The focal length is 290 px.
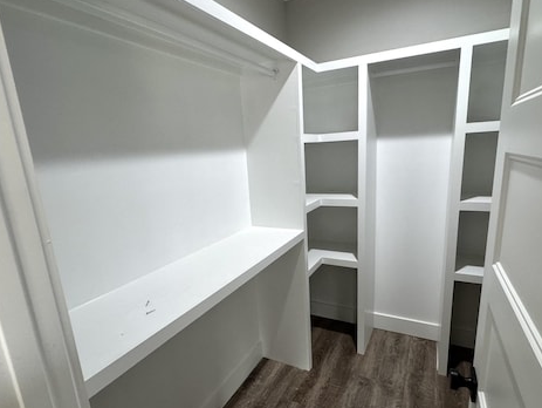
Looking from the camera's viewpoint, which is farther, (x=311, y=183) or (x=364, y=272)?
(x=311, y=183)

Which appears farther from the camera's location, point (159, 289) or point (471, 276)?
point (471, 276)

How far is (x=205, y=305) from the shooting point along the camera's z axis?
0.91m

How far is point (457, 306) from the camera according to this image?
189cm

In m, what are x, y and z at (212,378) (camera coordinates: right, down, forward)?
(-0.31, 0.93, 1.50)

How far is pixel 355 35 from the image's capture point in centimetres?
187

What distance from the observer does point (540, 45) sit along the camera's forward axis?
1.71 feet

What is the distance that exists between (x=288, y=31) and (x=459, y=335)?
7.87 feet

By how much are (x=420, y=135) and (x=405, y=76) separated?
1.21 ft

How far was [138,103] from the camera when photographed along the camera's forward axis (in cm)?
108

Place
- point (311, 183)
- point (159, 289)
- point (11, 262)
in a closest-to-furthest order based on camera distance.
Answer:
point (11, 262), point (159, 289), point (311, 183)

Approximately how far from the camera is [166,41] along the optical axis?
1077mm

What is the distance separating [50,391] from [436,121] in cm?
205

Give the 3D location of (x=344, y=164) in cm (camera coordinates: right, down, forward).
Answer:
(53, -27, 205)

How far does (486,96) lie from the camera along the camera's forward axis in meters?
1.63

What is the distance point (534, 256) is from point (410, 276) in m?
1.65

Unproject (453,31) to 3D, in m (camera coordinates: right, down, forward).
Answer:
(1.02, -0.95, 1.64)

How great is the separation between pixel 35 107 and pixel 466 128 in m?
1.75

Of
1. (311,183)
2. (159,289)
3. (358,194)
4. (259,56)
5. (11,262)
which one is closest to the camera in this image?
(11,262)

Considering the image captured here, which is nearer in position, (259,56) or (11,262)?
(11,262)

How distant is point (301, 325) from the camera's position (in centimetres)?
173

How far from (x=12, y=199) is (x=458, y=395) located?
6.86ft

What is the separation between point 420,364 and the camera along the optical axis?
1786 millimetres
